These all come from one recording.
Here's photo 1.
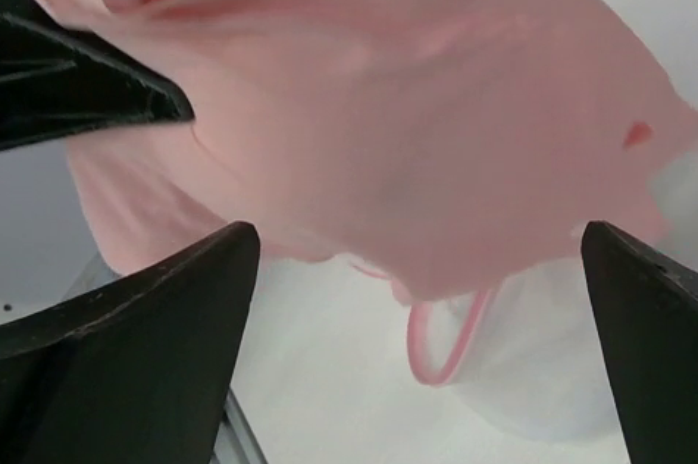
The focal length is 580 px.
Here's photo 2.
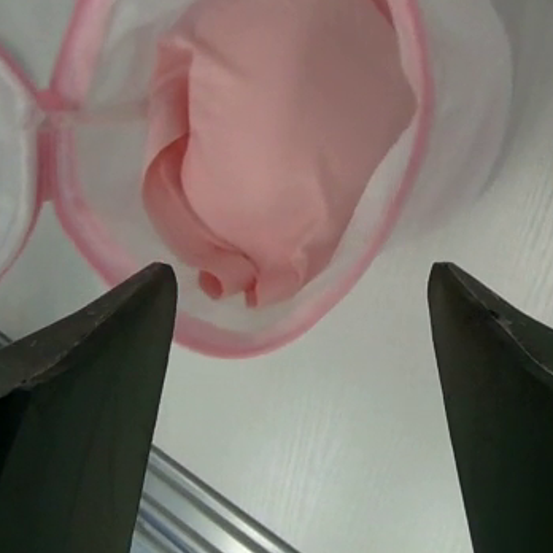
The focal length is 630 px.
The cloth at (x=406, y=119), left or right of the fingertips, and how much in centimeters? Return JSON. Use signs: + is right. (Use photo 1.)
{"right_cm": -0.5}
